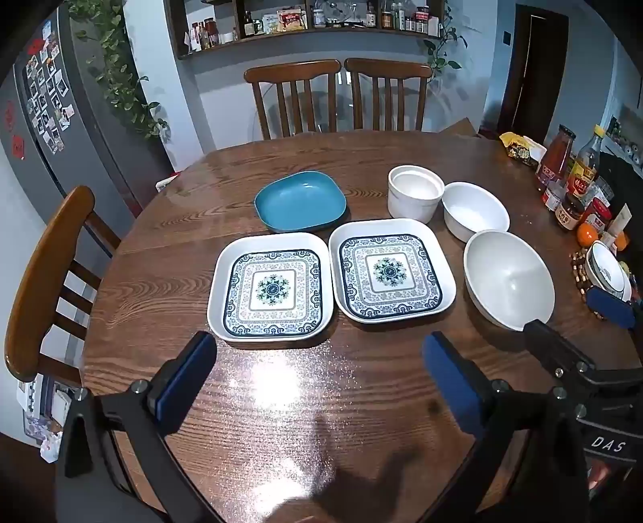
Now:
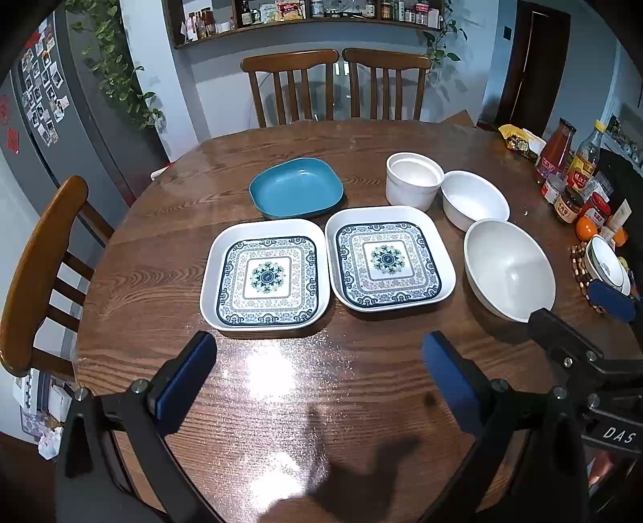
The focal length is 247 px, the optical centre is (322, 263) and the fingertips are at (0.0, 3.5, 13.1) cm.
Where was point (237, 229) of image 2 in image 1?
[243, 242]
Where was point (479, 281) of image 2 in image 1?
[479, 292]
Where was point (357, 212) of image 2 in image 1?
[360, 225]
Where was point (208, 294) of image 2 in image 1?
[215, 305]
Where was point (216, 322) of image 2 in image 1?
[223, 332]
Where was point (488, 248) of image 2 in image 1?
[488, 259]
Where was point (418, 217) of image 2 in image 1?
[419, 229]
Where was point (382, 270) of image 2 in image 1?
[384, 283]
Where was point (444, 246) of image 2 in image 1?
[444, 258]
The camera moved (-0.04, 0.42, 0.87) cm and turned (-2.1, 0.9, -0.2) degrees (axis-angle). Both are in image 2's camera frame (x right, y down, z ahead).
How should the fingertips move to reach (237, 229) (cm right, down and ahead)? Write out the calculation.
Match in image 1: (243, 242)
Lens distortion: small
Without the rotation = (243, 242) rotated by (2.1, -0.9, 0.2) degrees = (238, 232)
Parallax in y = 232 - 229 = 3 px, too small to triangulate
Depth ≈ 30.6 cm
Right of the camera ≈ -11.1 cm
Down from the camera ≈ -4.4 cm
From the fingertips = (right, down, depth) - fingertips = (-11.1, -4.4, 30.6) - (0.0, 3.5, 13.1) = (-11.1, -7.9, 17.5) cm
If I closed now, would that point be between the fingertips? no
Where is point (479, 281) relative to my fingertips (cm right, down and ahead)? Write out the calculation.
Match in image 1: (479, 292)
Lens distortion: too large to triangulate
Depth ≈ 25.7 cm
Right of the camera ≈ 19.1 cm
Down from the camera ≈ 2.2 cm
From the fingertips = (right, down, depth) - fingertips = (19.1, 2.2, 25.7) - (0.0, 3.5, 13.1) = (19.1, -1.3, 12.6) cm
If I closed now, would that point be between the fingertips? no
